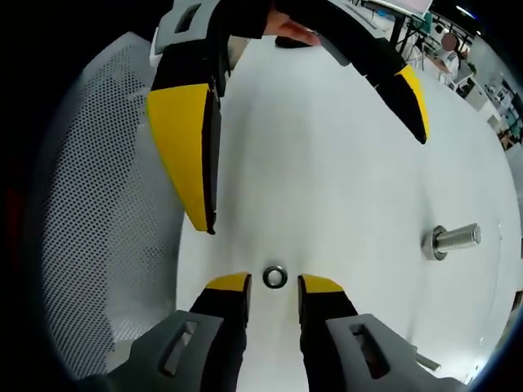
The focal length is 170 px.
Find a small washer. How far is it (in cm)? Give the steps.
Pixel: (274, 273)
Edge pixels: (262, 277), (287, 277)
Size in pixels = 287 - 262 = 25 px
Physical size: about 1.9 cm
Depth = focal length * physical size / size in pixels = 170 * 1.9 / 25 = 12.9 cm
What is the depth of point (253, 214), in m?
0.143
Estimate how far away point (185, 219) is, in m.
0.147
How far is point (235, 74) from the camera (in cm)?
21.4
